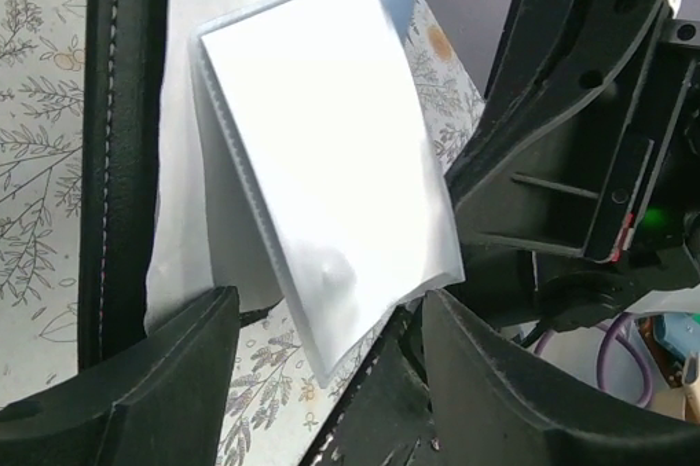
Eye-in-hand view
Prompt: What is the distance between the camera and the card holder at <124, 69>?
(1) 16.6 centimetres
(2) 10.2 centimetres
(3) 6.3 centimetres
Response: 2

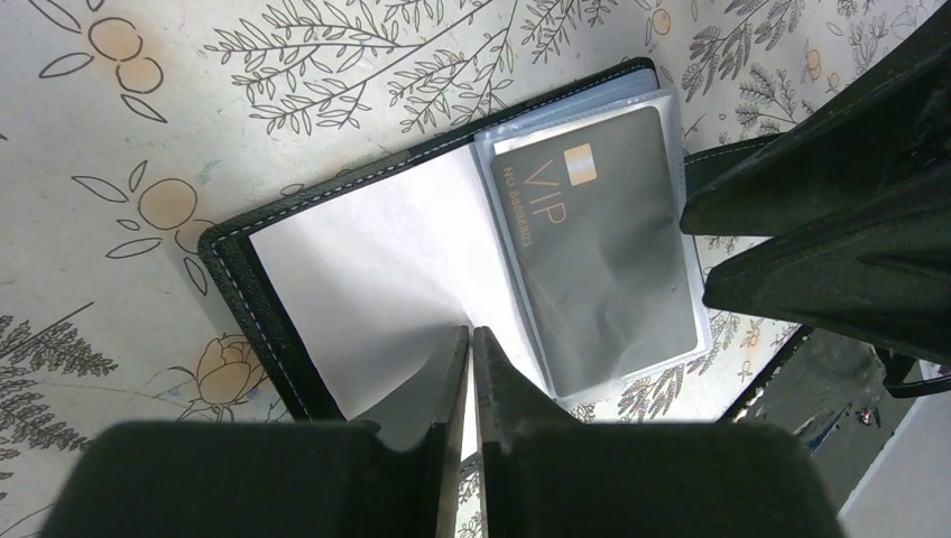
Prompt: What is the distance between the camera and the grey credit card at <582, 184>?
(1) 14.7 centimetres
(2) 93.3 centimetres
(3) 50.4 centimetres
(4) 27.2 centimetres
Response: 1

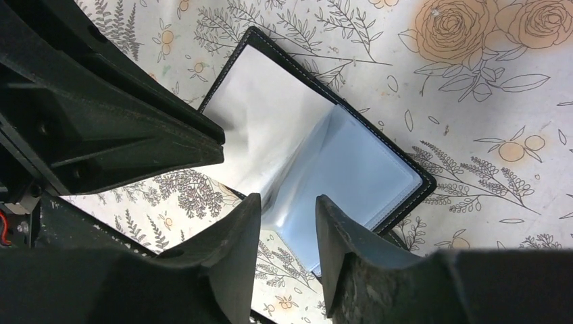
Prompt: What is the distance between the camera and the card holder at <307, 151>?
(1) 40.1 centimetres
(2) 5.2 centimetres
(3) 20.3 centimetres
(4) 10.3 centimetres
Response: 3

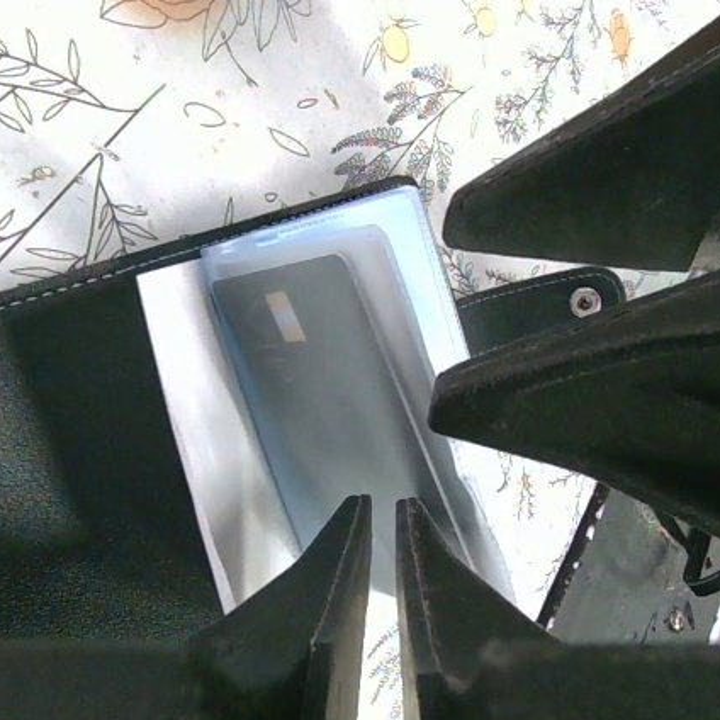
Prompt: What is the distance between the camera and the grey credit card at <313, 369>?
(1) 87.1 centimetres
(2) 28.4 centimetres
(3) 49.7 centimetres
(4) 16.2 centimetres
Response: 4

